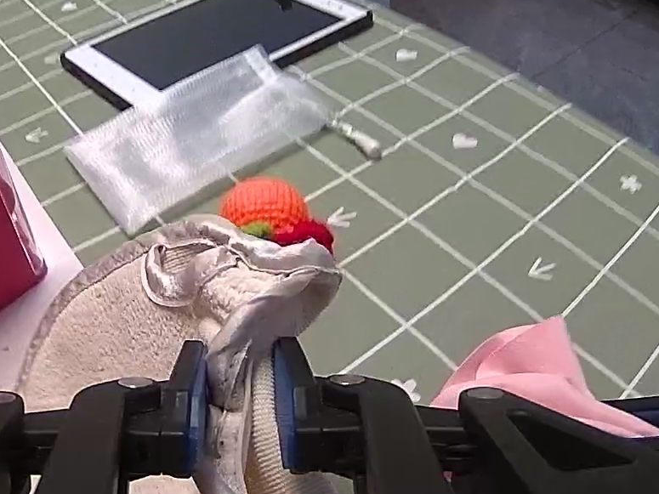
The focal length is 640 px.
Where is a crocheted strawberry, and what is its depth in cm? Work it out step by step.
Position in the image: (276, 212)
Endpoints: (225, 193), (332, 230)
Size in the image = √((332 - 225)² + (230 - 193)²) = 113 px
Actual size ≈ 5.2 cm
Distance from the camera = focal length · actual size / size in the image = 640 · 5.2 / 113 = 29.5 cm
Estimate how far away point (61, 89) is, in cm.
45.4
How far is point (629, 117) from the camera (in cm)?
157.6
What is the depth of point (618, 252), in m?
0.290
